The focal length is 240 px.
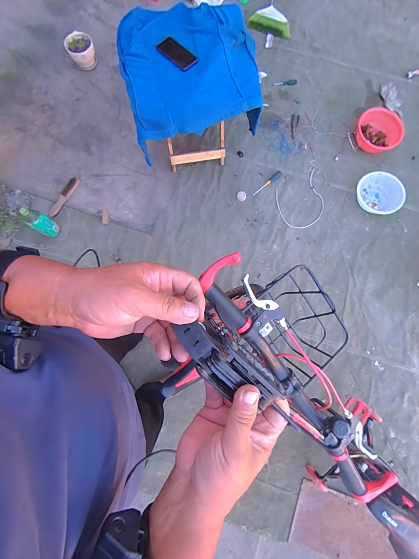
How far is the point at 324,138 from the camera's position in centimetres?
135.5

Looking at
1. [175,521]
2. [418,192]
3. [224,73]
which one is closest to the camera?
[175,521]

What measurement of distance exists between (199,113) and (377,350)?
4.334 ft

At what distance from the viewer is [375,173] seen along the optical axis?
4.219ft

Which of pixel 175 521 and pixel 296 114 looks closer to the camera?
pixel 175 521

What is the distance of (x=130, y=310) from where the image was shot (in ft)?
0.70

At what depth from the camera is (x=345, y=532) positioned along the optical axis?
3.437 ft

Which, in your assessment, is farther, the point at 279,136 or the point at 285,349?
the point at 279,136

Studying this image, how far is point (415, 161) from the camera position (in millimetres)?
1332

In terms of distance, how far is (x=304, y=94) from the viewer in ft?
4.52

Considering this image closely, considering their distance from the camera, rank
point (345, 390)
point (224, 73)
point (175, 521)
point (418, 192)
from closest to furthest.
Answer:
point (175, 521)
point (224, 73)
point (345, 390)
point (418, 192)

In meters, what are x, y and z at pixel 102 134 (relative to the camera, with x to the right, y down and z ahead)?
(-0.623, -0.843, 1.419)

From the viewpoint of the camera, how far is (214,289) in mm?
387

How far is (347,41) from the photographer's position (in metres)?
1.40

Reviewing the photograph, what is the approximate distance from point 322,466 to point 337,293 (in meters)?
0.79

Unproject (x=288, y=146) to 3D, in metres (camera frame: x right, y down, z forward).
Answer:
(0.445, -0.748, 1.370)

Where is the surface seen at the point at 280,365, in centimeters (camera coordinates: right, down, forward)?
(13.0, 15.7, 44.6)

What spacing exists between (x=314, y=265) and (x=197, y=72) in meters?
0.97

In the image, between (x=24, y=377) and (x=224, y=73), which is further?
(x=224, y=73)

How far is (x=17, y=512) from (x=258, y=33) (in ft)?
6.66

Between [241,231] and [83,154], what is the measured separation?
1.01 metres

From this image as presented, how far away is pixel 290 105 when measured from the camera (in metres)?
1.38

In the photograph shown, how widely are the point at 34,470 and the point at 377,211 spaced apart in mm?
1601
